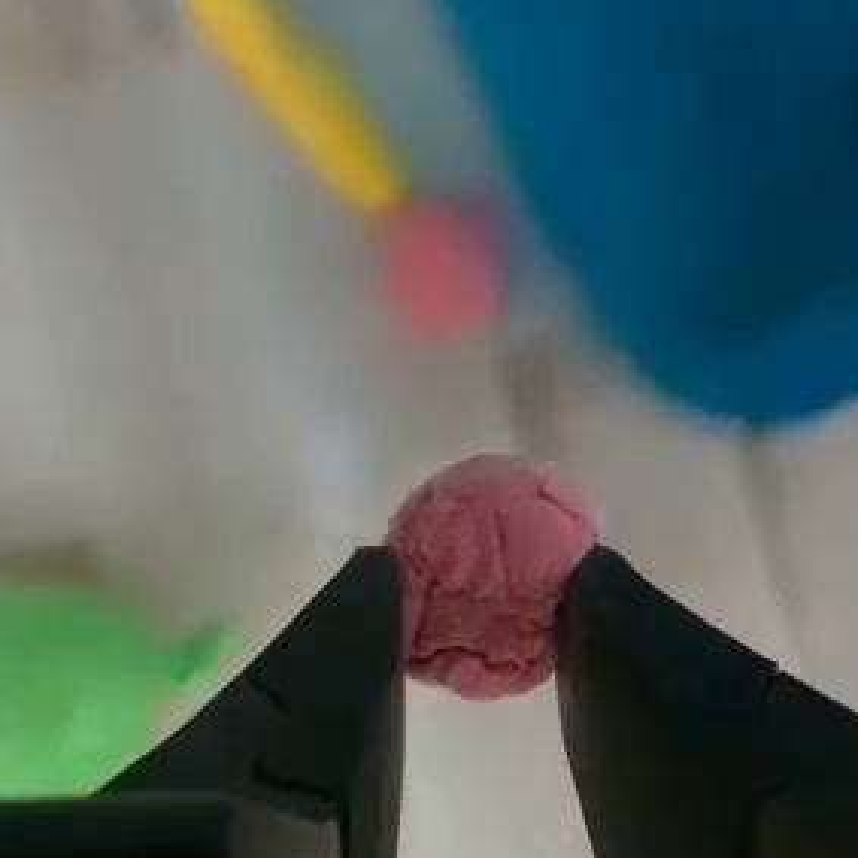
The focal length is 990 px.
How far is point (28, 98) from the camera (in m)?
0.21
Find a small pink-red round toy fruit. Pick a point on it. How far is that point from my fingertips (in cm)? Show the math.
Where the fingertips would meet: pixel (505, 590), depth: about 10.9 cm
Small pink-red round toy fruit: pixel (489, 577), depth: about 10.1 cm
Forward = object depth - fingertip depth = 10.1 - 10.9 = -0.8 cm
Right of the fingertips: about -0.2 cm
Down from the fingertips: about -0.3 cm
Distance = sqrt(forward^2 + right^2 + down^2) = sqrt((-0.8)^2 + (-0.2)^2 + (-0.3)^2) = 0.9 cm
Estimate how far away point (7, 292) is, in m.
0.21
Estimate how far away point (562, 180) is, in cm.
20.1
